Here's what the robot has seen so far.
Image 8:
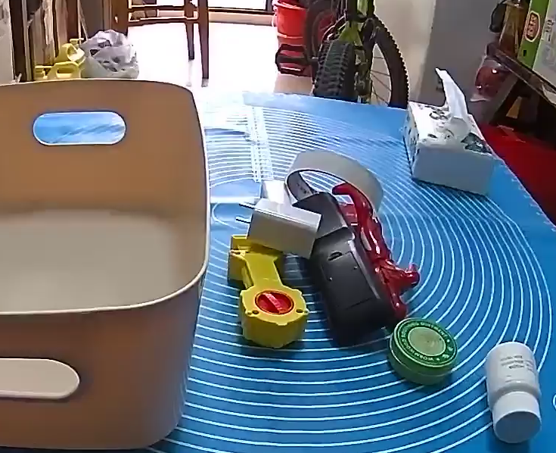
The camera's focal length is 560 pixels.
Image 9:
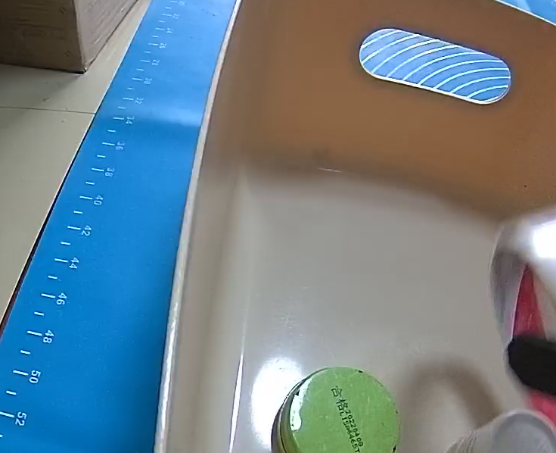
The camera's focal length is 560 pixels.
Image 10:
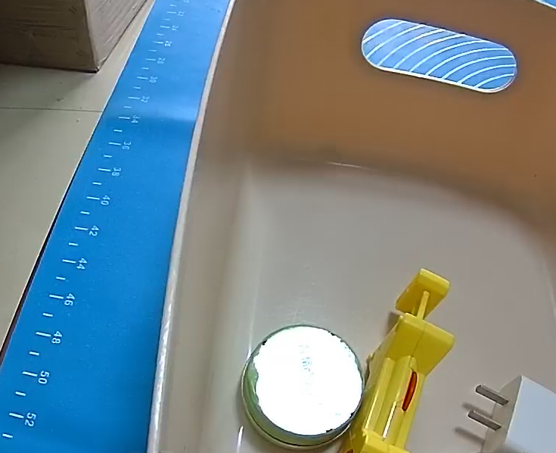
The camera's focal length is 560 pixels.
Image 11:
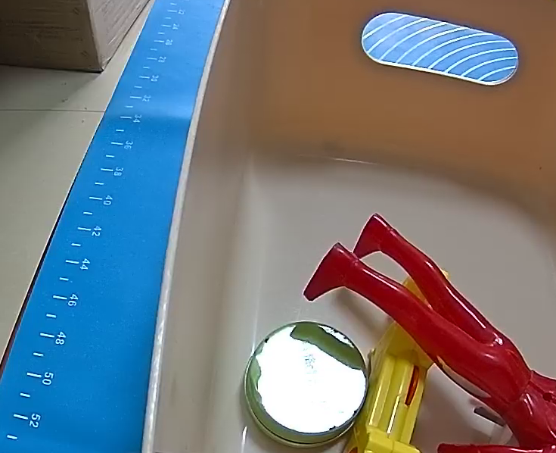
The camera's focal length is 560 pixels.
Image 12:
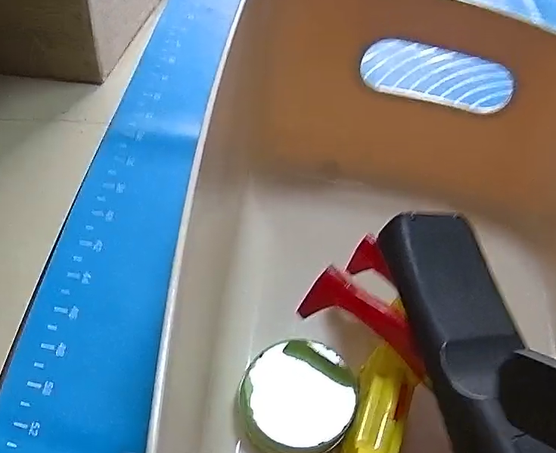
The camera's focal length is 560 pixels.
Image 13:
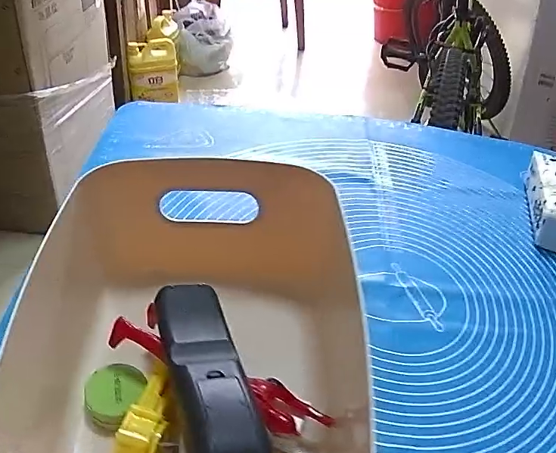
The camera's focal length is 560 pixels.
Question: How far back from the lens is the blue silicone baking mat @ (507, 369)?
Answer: 0.449 metres

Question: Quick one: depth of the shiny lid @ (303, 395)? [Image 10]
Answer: 0.209 metres

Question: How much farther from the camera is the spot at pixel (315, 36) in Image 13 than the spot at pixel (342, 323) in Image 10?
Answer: 2.147 metres

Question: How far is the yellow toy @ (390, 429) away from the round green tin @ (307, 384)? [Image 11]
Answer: 0.039 metres

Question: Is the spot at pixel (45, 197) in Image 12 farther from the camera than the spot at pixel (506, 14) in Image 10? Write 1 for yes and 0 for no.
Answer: 1

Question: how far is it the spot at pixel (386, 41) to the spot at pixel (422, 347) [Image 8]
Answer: 1.436 metres

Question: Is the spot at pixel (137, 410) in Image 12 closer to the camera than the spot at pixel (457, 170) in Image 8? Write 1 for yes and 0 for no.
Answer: 1

